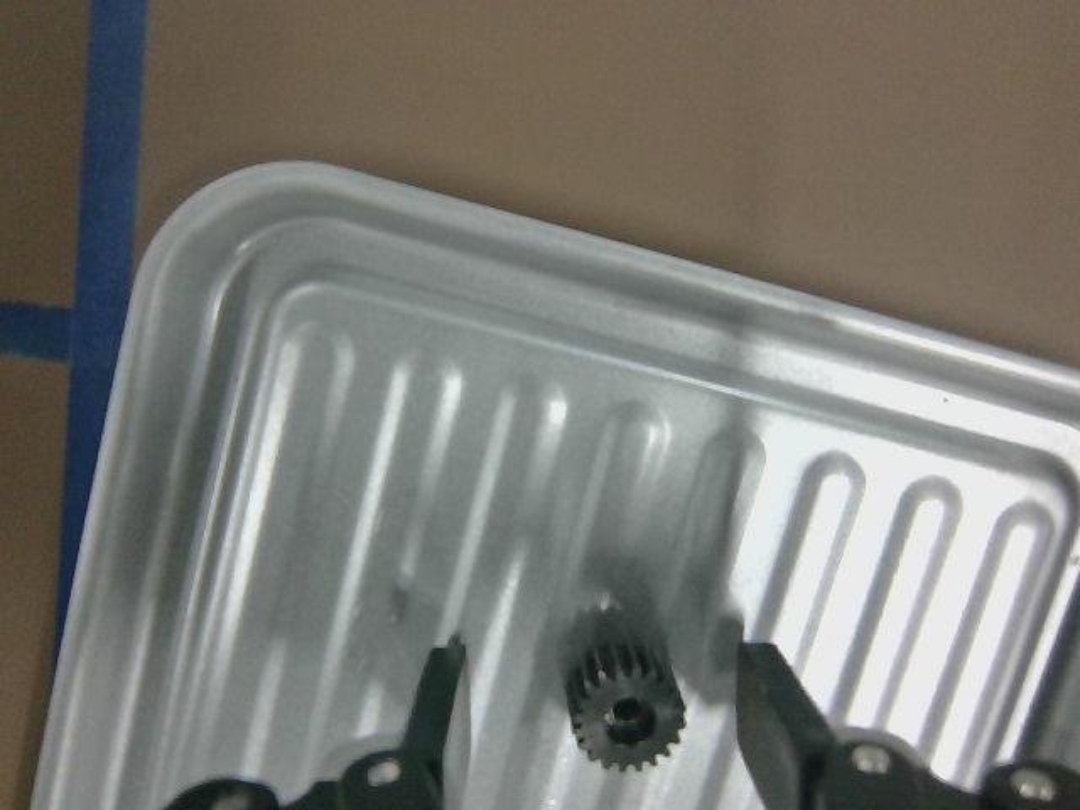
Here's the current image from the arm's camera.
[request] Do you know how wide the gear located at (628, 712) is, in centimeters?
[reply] 2.0
